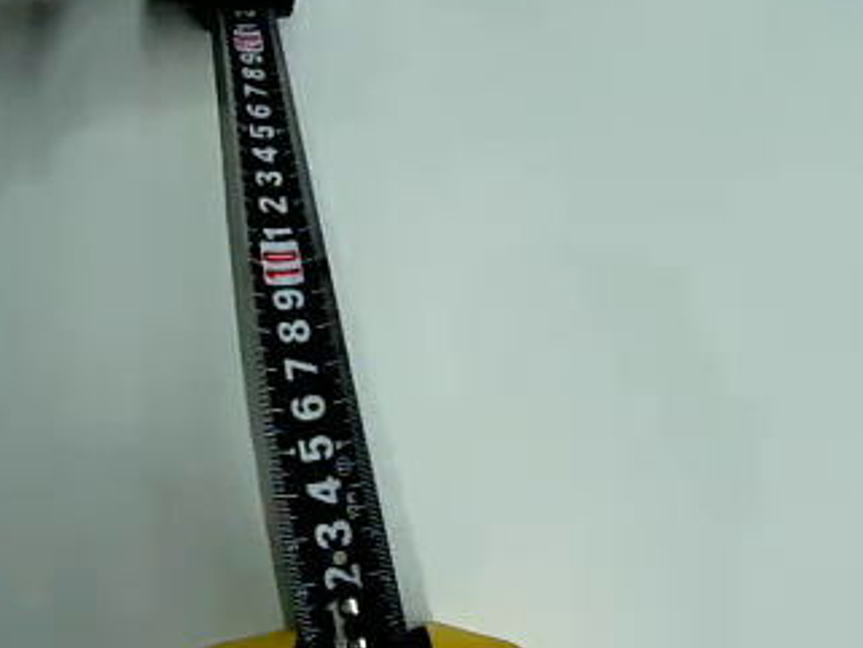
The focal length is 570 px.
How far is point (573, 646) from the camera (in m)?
0.127
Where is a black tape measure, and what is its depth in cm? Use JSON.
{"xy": [321, 496], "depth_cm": 11.8}
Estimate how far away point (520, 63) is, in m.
0.193
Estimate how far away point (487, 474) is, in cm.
14.2
